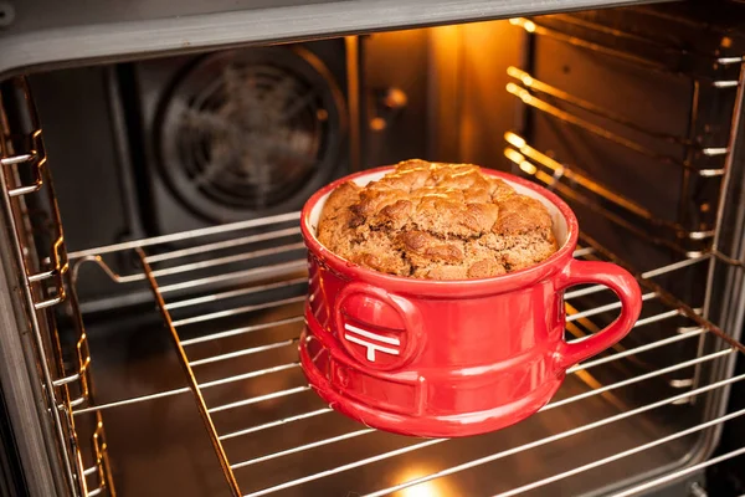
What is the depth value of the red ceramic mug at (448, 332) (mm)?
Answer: 670 mm
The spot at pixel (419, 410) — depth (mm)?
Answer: 689 mm
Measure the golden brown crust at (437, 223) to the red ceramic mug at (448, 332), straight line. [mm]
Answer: 67 mm
